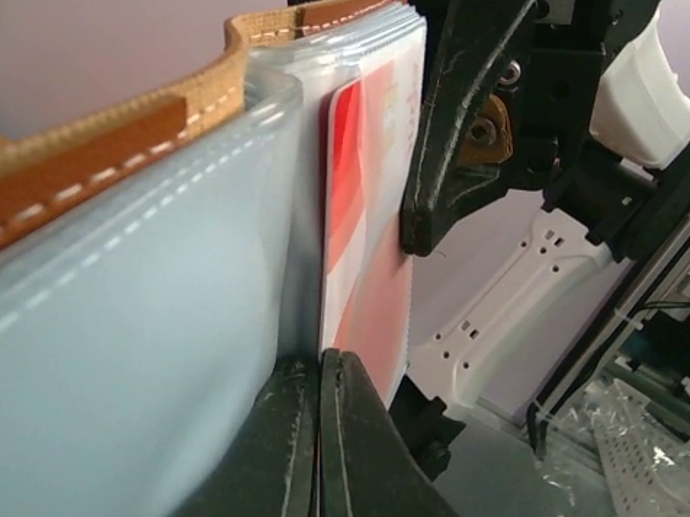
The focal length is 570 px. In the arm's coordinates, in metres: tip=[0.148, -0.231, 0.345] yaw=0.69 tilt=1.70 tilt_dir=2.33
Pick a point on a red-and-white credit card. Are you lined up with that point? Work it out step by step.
Red-and-white credit card: pixel (362, 230)
Going straight down, the gripper lands at: (318, 383)
Offset right in the picture: about -0.005 m, after correcting for the viewing angle (in raw pixels, the point is right of the landing spot)
Offset up in the picture: about 0.010 m
Picture right, in the arm's axes = (cos(yaw), sin(yaw)) = (cos(0.69), sin(0.69)) = (0.771, 0.637)
Picture up, in the arm's axes = (-sin(yaw), cos(yaw)) = (-0.637, 0.771)
Move = offset right * picture right + offset up * picture up = -0.005 * (0.771, 0.637) + 0.010 * (-0.637, 0.771) = (-0.010, 0.005) m
Goal = tip + move = (0.148, -0.231) + (-0.010, 0.005) = (0.138, -0.226) m
Length of the move = sqrt((-0.010)^2 + 0.005^2) = 0.011 m
Lined up (within 0.02 m)? 0.011 < 0.02, so yes
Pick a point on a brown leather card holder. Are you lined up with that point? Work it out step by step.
Brown leather card holder: pixel (44, 172)
Going straight down, the gripper lands at: (318, 383)
Offset right in the picture: about -0.043 m
Offset up in the picture: about -0.033 m, after correcting for the viewing angle (in raw pixels, the point is above the landing spot)
Picture right, in the arm's axes = (cos(yaw), sin(yaw)) = (cos(0.69), sin(0.69)) = (0.771, 0.637)
Picture up, in the arm's axes = (-sin(yaw), cos(yaw)) = (-0.637, 0.771)
Move = offset right * picture right + offset up * picture up = -0.043 * (0.771, 0.637) + (-0.033) * (-0.637, 0.771) = (-0.012, -0.053) m
Goal = tip + move = (0.148, -0.231) + (-0.012, -0.053) = (0.136, -0.284) m
Length of the move = sqrt((-0.012)^2 + (-0.053)^2) = 0.054 m
Lined up (within 0.02 m)? 0.054 >= 0.02, so no
